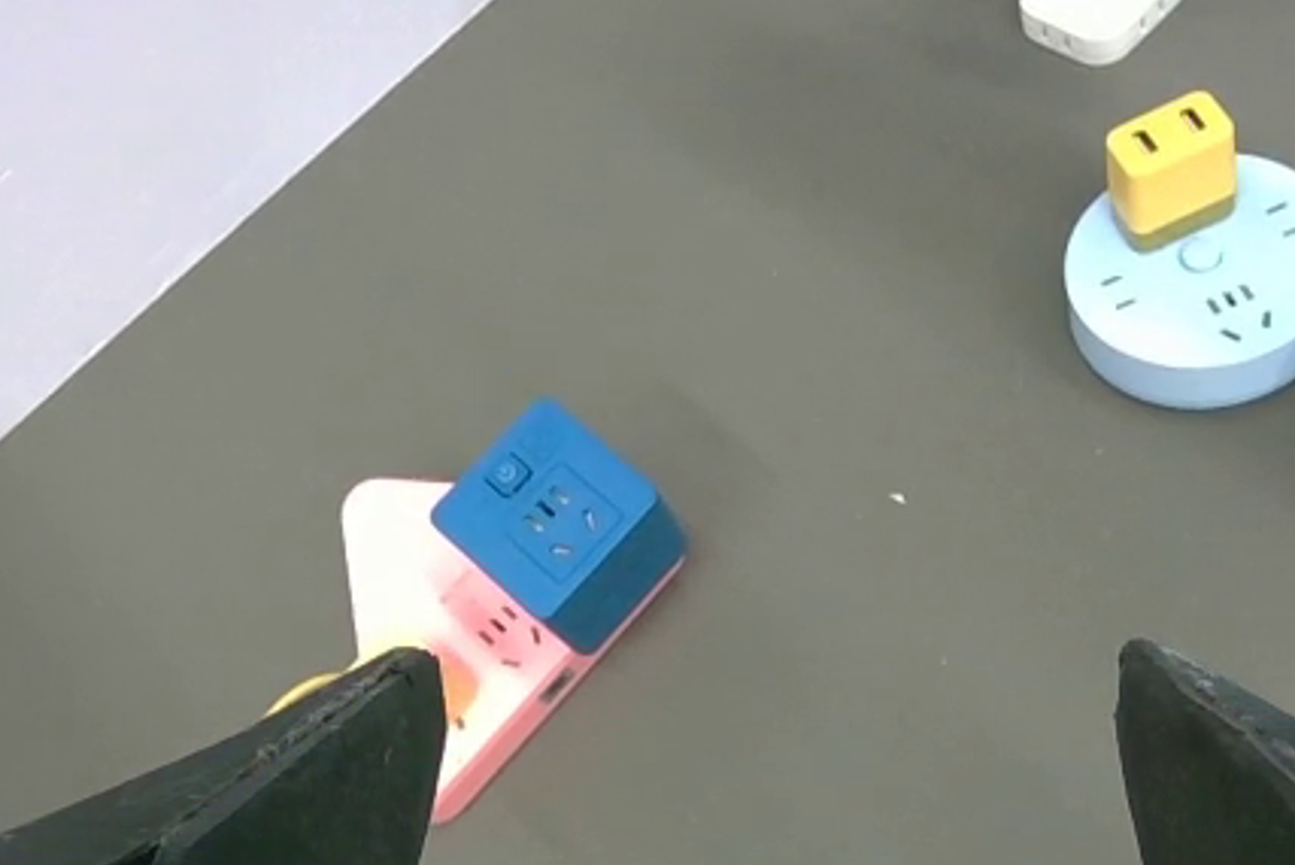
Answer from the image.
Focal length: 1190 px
Operator: If my eyes are on the pink power strip and I'm where the camera is, should I glance right or left to spot the yellow plug seen at (1169,162)?
Robot: Right.
Operator: Would rotating the camera to the right push the round light-blue socket further from the centre of view?
Robot: No.
Operator: To line the yellow plug seen at (1169,162) up vertically with the pink power strip in the picture, must the yellow plug seen at (1169,162) slide to the left?
Robot: Yes.
Operator: Reading the photo row by row from the top, which of the yellow plug seen at (1169,162) or the blue cube plug seen at (559,520) would you reach first?
Robot: The yellow plug.
Operator: If the picture were mirrored top-to-bottom, would the blue cube plug seen at (559,520) then sit nearer the top edge than the yellow plug seen at (1169,162)?
Robot: Yes.
Operator: Sweeping your eyes across from the left edge, would the round light-blue socket be seen after or before the midpoint?
Robot: After.
